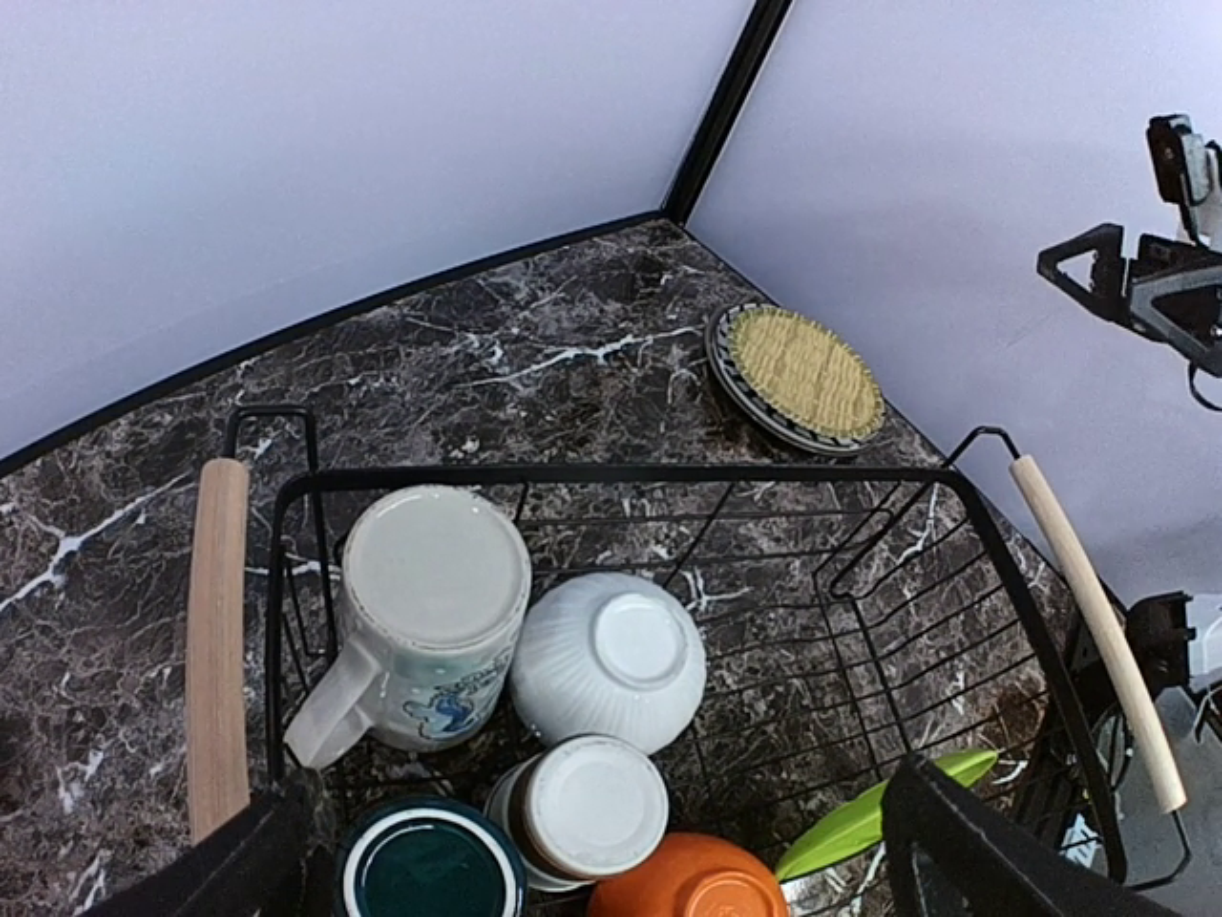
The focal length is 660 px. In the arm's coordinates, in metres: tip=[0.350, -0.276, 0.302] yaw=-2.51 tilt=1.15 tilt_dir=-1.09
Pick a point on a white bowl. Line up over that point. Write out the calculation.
White bowl: at (608, 660)
Spot straight below the gripper: (467, 876)
Gap right in the picture ≈ 0.065 m
Gap up in the picture ≈ 0.115 m
Picture right, in the arm's axes = (cos(yaw), sin(yaw)) = (cos(-2.51), sin(-2.51)) = (-0.807, -0.590)
Picture up, in the arm's axes = (-sin(yaw), cos(yaw)) = (0.590, -0.807)
Move = gap right × picture right + gap up × picture up = 0.065 × (-0.807, -0.590) + 0.115 × (0.590, -0.807) = (0.015, -0.131) m
Target = tip + move = (0.350, -0.276) + (0.015, -0.131) = (0.365, -0.407) m
Distance to move = √(0.015² + (-0.131)²) = 0.132 m
Lined up to begin with (within 0.02 m)? 0.132 ≥ 0.02, so no
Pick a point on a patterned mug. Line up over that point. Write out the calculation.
Patterned mug: at (434, 591)
Spot straight below the gripper: (467, 876)
Gap right in the picture ≈ -0.028 m
Gap up in the picture ≈ 0.099 m
Picture right, in the arm's axes = (cos(yaw), sin(yaw)) = (cos(-2.51), sin(-2.51)) = (-0.807, -0.590)
Picture up, in the arm's axes = (-sin(yaw), cos(yaw)) = (0.590, -0.807)
Move = gap right × picture right + gap up × picture up = -0.028 × (-0.807, -0.590) + 0.099 × (0.590, -0.807) = (0.081, -0.063) m
Target = tip + move = (0.350, -0.276) + (0.081, -0.063) = (0.431, -0.339) m
Distance to move = √(0.081² + (-0.063)²) = 0.103 m
Lined up to begin with (within 0.02 m)? 0.103 ≥ 0.02, so no
